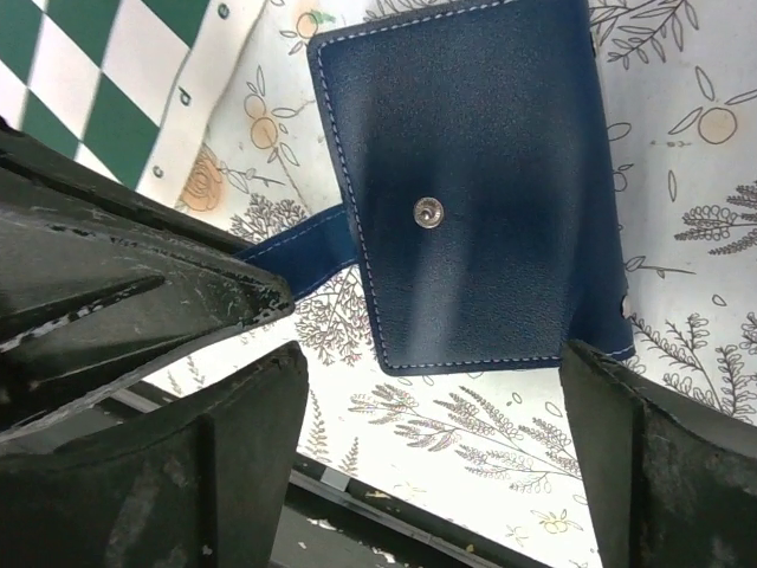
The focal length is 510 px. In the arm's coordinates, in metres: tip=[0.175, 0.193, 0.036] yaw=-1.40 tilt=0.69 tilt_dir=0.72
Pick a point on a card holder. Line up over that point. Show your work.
Card holder: at (458, 83)
Going straight down, the gripper lands at: (445, 342)
Gap right in the image ≈ 0.004 m
Gap up in the image ≈ 0.073 m
Image right, in the arm's axes = (cos(yaw), sin(yaw)) = (cos(-1.40), sin(-1.40)) = (0.170, -0.985)
Image up, in the arm's axes = (-sin(yaw), cos(yaw)) = (0.985, 0.170)
Move = gap right · image right + gap up · image up = 0.004 · (0.170, -0.985) + 0.073 · (0.985, 0.170) = (0.073, 0.008) m
New position = tip + move = (0.175, 0.193) + (0.073, 0.008) = (0.248, 0.201) m
Length of the move = √(0.073² + 0.008²) = 0.073 m
Lined up before moving (within 0.02 m)? 0.073 ≥ 0.02, so no
